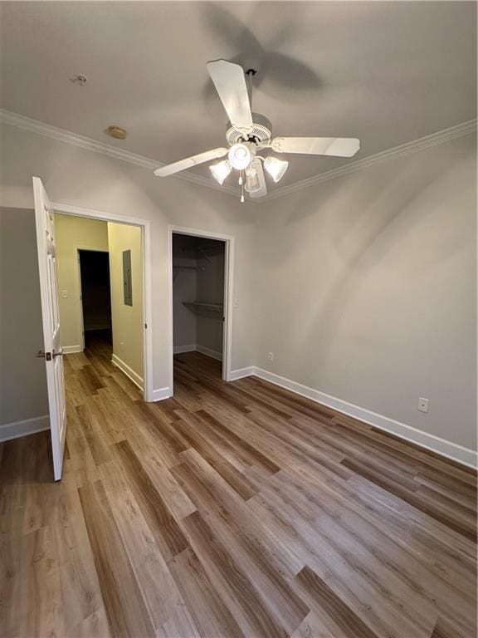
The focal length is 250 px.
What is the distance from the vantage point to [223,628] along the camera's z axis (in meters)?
1.08

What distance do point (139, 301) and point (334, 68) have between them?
2.84 meters

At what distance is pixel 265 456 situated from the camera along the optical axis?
2.17 meters

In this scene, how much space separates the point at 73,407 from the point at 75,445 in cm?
80

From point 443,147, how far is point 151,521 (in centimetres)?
351

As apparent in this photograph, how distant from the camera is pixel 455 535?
5.03 feet

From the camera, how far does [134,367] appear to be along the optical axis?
3.61 m

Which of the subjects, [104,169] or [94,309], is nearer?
[104,169]

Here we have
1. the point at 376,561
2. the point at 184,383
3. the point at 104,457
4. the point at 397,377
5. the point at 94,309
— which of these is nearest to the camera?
the point at 376,561

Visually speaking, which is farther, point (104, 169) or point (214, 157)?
point (104, 169)

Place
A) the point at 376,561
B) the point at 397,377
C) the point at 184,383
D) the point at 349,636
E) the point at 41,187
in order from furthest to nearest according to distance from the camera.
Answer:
the point at 184,383 > the point at 397,377 > the point at 41,187 > the point at 376,561 > the point at 349,636

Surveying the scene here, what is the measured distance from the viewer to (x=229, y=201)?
343cm

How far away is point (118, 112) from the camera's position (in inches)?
75.8

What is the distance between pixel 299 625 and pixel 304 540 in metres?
0.40

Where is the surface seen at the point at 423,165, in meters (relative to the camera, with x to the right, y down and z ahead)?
(1.61, -1.33, 2.22)

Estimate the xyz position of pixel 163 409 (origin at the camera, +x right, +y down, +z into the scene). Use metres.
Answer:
(-0.85, 1.03, 2.90)

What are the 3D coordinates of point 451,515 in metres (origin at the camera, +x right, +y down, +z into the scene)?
(1.38, 1.28, 1.66)

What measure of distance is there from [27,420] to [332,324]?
323cm

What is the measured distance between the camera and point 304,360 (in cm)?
331

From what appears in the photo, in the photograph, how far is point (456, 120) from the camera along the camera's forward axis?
1.93 meters

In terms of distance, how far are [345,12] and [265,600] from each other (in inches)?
109

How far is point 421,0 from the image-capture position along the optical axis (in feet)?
3.73

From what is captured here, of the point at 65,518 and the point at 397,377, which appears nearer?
the point at 65,518
